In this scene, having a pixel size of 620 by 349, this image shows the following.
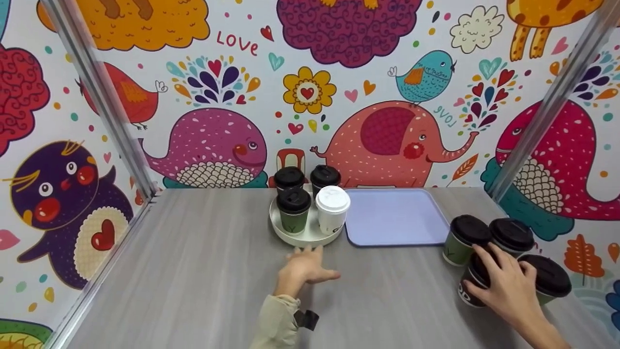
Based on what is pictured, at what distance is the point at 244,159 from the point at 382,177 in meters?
0.467

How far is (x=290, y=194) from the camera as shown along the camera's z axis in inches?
24.89

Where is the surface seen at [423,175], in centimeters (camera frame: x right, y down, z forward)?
(38.8, 1.8, 86.4)

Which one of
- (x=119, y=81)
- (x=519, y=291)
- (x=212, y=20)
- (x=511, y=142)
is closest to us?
(x=519, y=291)

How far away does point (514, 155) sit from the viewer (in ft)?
2.654

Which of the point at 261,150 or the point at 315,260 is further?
the point at 261,150

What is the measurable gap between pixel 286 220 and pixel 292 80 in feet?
1.208

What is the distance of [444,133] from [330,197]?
41.8 cm

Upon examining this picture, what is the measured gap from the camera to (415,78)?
2.185 ft

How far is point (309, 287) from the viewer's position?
591mm

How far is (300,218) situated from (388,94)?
0.411 meters

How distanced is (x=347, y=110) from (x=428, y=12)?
287 mm

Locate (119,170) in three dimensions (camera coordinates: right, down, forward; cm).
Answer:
(-56.4, 0.0, 74.6)

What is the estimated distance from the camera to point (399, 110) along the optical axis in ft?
2.361

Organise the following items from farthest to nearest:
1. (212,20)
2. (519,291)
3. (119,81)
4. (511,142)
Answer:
(511,142), (119,81), (212,20), (519,291)

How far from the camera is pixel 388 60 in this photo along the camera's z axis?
0.638m

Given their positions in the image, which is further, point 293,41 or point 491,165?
point 491,165

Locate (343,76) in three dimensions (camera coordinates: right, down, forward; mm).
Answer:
(87, -243, 660)

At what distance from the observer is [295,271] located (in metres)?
0.444

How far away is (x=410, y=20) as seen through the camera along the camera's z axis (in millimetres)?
585

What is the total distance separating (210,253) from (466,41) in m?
0.830

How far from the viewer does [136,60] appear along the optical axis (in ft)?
2.040

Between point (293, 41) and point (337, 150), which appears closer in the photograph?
point (293, 41)
